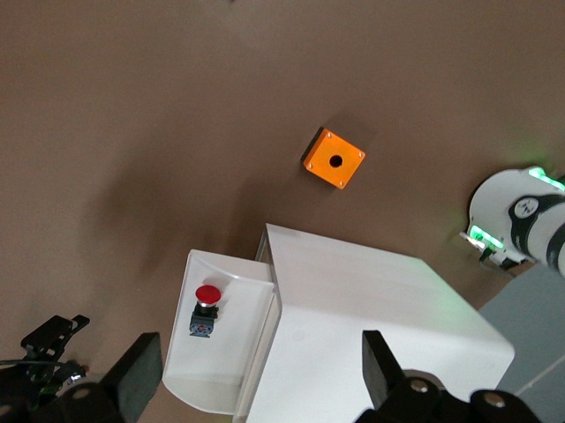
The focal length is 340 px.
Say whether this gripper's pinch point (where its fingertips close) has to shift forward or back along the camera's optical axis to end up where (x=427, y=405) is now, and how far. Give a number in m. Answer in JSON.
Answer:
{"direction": "back", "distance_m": 0.069}

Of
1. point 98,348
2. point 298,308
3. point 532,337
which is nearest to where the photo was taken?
point 298,308

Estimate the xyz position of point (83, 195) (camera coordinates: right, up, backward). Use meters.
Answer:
(-0.367, 0.032, -0.619)

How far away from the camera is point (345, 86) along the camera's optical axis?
1.946ft

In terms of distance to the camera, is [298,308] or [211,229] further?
[211,229]

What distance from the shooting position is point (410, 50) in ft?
1.91

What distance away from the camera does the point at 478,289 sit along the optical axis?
812 millimetres

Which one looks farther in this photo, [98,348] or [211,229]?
[98,348]

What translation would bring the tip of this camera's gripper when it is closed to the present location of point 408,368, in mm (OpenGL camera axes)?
(178, -151, -294)

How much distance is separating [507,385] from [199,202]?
0.99 metres

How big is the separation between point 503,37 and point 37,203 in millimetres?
879

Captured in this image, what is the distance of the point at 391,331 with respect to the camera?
1.446 ft

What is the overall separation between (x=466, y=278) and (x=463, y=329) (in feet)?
1.14

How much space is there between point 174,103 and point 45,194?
29.1 centimetres

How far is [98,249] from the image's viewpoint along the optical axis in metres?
0.67

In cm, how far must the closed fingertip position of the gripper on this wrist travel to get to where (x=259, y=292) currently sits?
35.9

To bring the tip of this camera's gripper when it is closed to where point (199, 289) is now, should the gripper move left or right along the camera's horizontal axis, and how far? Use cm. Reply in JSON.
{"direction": "left", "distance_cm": 11.9}

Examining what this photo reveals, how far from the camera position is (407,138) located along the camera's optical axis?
0.64 metres

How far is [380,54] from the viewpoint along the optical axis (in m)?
0.58

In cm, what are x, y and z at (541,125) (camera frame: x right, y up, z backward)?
(50.1, 17.1, -66.0)

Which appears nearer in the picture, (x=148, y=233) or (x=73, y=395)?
(x=73, y=395)

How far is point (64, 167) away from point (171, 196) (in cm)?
18.7

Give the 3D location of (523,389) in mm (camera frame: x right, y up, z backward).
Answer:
(683, -504, -966)

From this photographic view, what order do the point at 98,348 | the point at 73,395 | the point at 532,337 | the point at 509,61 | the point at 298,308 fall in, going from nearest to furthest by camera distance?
the point at 73,395
the point at 298,308
the point at 509,61
the point at 98,348
the point at 532,337

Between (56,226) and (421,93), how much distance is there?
716mm

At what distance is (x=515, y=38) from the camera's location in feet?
1.94

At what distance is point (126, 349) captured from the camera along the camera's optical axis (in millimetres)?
773
